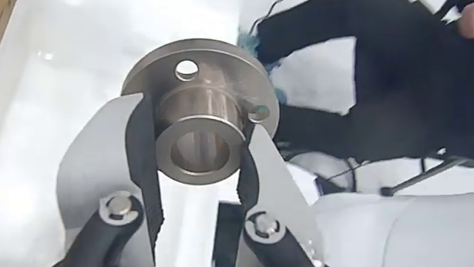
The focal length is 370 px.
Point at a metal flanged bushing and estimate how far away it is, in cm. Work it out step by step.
Position in the image: (208, 92)
Edge pixels: (155, 131), (266, 76)
Span in pixels = sqrt((266 - 155)^2 + (131 - 76)^2) = 124 px
Real span: about 4.2 cm
Depth = focal length * real span / span in pixels = 370 * 4.2 / 124 = 12.5 cm
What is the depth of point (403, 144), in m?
1.00
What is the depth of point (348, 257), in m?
0.41
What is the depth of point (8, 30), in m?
0.40
